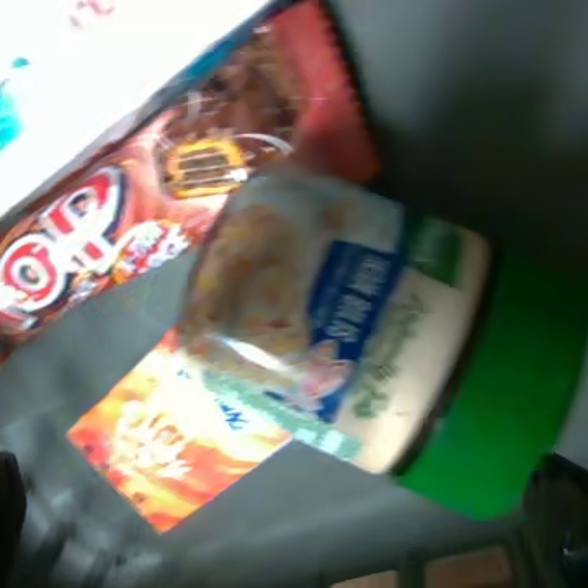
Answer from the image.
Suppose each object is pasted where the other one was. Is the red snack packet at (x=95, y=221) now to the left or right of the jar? right
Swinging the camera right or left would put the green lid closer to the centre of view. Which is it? right
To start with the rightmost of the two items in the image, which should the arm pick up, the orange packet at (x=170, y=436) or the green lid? the green lid
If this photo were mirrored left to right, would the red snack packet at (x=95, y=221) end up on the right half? yes
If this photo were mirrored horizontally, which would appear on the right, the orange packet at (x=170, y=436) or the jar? the orange packet
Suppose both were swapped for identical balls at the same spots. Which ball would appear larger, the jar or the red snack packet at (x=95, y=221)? the jar
